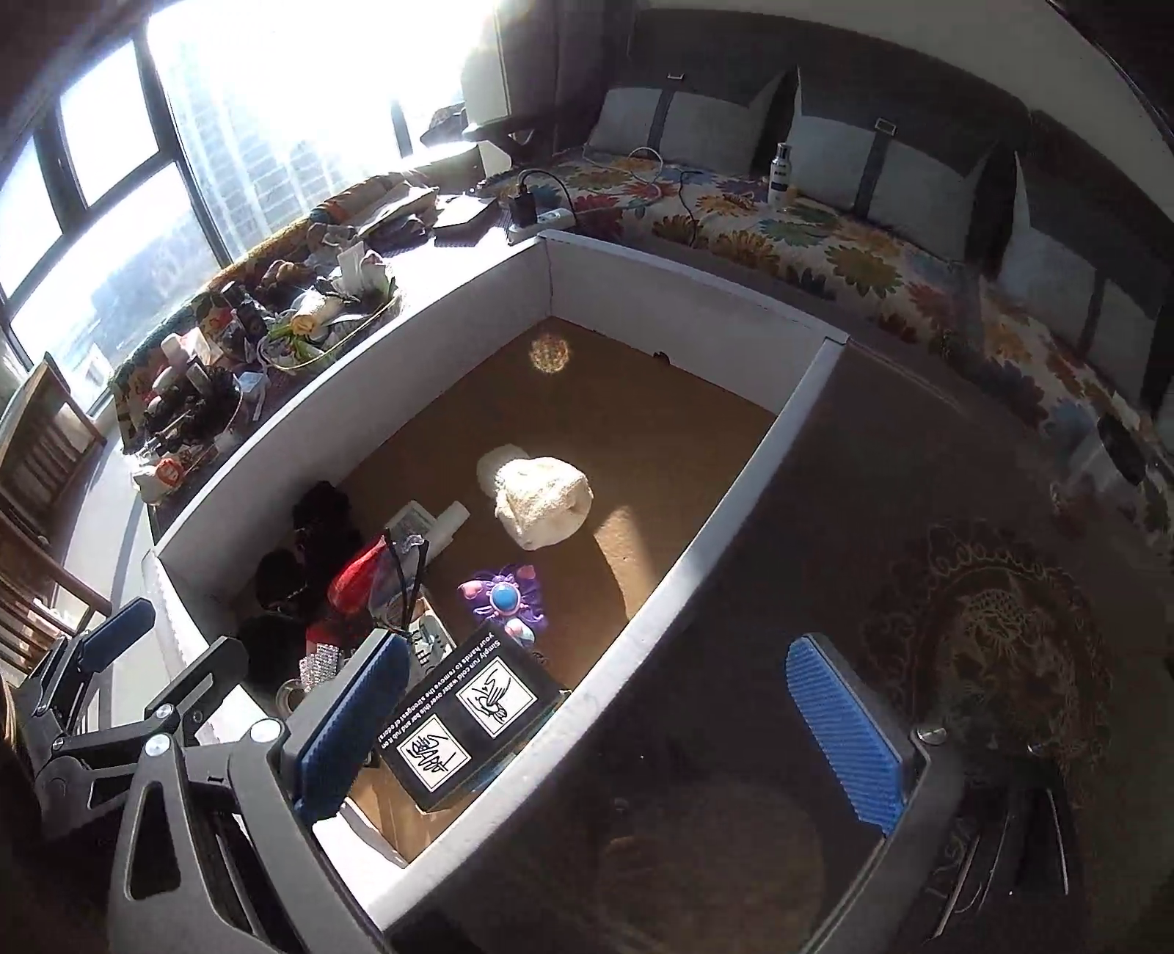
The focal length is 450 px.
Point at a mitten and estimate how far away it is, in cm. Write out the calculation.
Location: (543, 500)
Endpoints: (495, 512), (577, 469)
Apparent size = √((577 - 495)² + (512 - 469)²) = 93 px
Physical size ≈ 6.4 cm
Distance = focal length × physical size / apparent size = 450 × 6.4 / 93 = 31.0 cm
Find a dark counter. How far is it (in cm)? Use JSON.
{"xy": [807, 529], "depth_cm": 31.1}
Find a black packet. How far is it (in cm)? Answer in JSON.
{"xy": [469, 723], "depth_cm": 20.6}
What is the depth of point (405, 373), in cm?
37.3
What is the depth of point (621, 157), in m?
1.11
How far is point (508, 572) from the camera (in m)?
0.31
